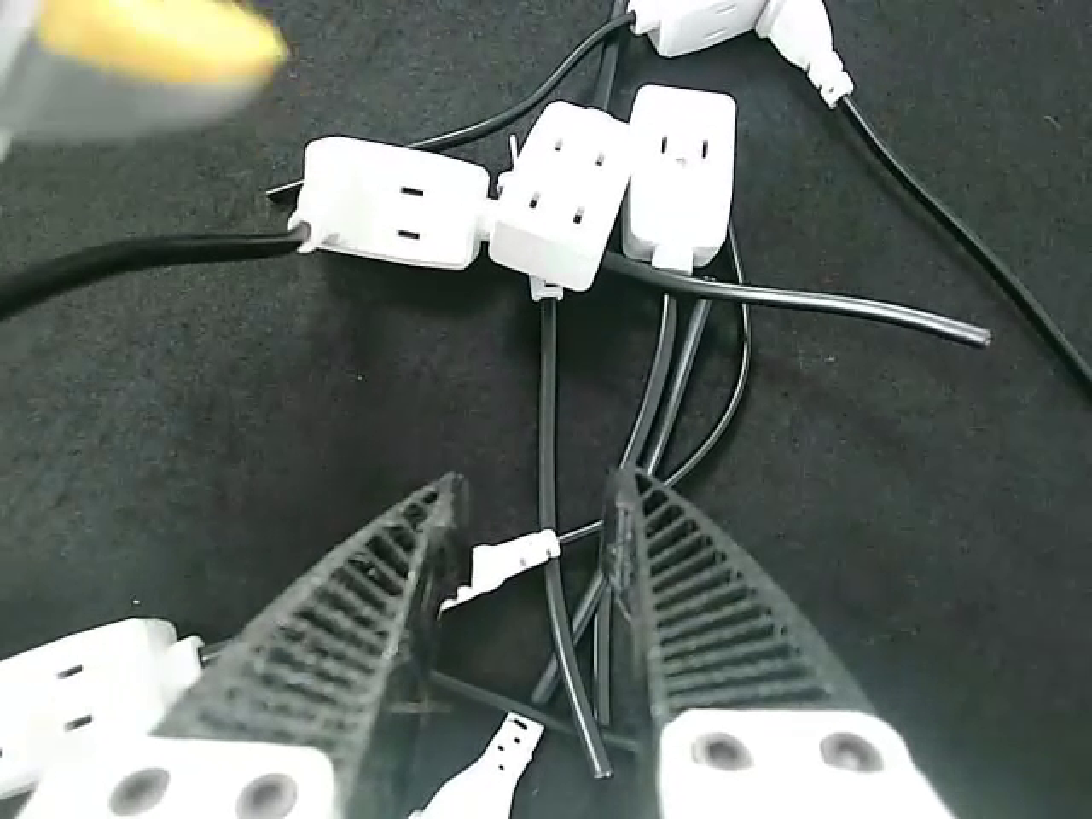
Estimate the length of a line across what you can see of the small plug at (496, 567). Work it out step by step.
Physical size ≈ 1.1 cm
Edge pixels: (485, 545), (505, 583)
Size in pixels = √((505 - 485)² + (583 - 545)²) = 43 px
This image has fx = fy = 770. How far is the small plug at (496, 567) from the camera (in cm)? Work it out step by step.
Depth = focal length × physical size / size in pixels = 770 × 1.1 / 43 = 19.7 cm
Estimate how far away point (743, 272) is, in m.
0.231
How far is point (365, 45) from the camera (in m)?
0.253
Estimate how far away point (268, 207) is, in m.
0.235
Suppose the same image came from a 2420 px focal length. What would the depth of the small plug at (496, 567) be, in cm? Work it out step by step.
Depth = focal length × physical size / size in pixels = 2420 × 1.1 / 43 = 61.9 cm
